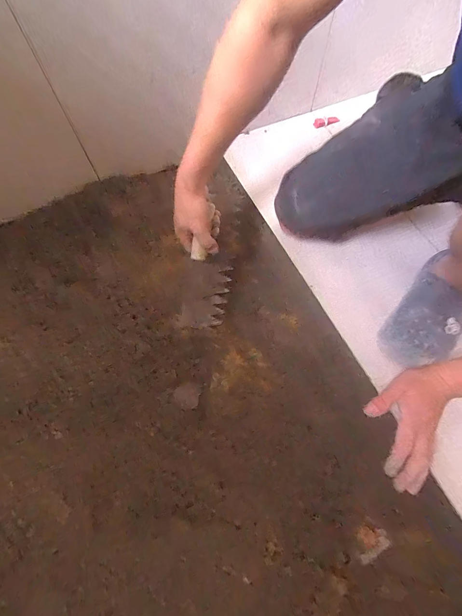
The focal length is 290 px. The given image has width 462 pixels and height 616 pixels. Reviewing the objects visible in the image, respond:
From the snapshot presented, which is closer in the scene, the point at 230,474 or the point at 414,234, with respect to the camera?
the point at 230,474

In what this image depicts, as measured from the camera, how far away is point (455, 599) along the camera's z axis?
1.423 ft

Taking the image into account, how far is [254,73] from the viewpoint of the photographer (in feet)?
1.194

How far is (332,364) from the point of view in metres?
0.573

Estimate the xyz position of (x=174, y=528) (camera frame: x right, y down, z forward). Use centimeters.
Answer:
(-8.1, 31.6, 41.5)

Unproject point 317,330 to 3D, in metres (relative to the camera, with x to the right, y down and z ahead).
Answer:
(0.180, 0.048, 0.604)

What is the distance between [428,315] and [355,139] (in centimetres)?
32.2

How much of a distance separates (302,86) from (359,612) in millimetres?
1075

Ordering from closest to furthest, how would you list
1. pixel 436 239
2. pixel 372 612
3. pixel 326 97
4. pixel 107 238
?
pixel 372 612 < pixel 436 239 < pixel 107 238 < pixel 326 97

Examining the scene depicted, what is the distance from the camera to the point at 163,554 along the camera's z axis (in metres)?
0.381

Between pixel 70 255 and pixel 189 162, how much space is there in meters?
0.383

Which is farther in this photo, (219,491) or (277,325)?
(277,325)

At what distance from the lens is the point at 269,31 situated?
0.331 m

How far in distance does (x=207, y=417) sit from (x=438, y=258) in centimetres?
54.7

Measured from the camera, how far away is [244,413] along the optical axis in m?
0.571

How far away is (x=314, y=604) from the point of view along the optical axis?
0.410m

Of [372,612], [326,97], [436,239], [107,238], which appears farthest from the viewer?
[326,97]

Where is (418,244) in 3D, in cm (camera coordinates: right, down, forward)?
(38.3, -12.9, 59.1)

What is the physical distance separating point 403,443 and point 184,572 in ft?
1.104

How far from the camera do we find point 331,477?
48.9 centimetres

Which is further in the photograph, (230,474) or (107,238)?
(107,238)

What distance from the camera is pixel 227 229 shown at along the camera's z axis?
0.612 m

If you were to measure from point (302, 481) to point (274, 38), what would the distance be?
24.59 inches
